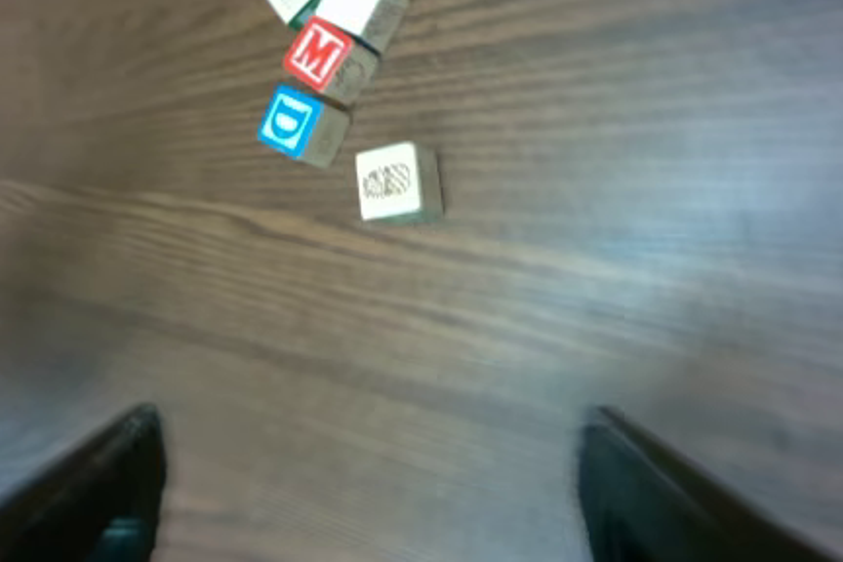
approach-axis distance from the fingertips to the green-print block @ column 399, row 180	19 centimetres.
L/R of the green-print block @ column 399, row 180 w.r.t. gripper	Right.
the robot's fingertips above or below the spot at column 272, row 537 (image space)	Above.
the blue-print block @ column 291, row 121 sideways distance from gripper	Left: 4 centimetres.
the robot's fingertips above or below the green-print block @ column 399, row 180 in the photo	Below.
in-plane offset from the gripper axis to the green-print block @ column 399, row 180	Right: 1 centimetre and down: 4 centimetres.
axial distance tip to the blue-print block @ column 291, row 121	23 centimetres.
